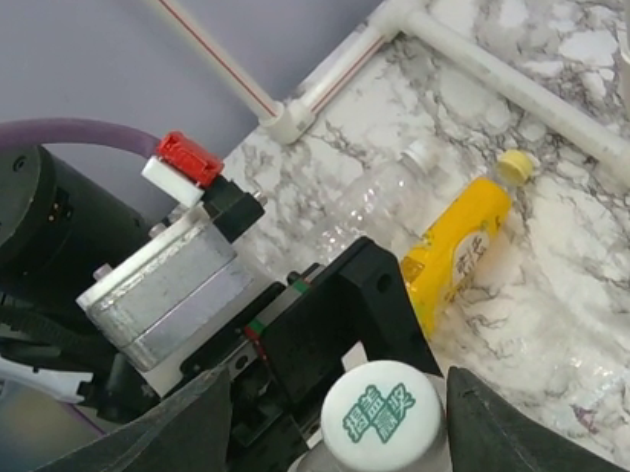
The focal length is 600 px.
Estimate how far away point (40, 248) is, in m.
0.215
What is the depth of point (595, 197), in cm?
51.4
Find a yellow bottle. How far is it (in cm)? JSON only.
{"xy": [438, 265], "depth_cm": 48.1}
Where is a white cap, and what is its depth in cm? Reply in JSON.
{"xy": [383, 433], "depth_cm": 13.6}
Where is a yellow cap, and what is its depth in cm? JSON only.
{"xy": [516, 168], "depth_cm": 52.5}
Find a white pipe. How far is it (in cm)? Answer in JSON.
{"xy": [493, 71], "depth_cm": 57.9}
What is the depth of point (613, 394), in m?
0.452
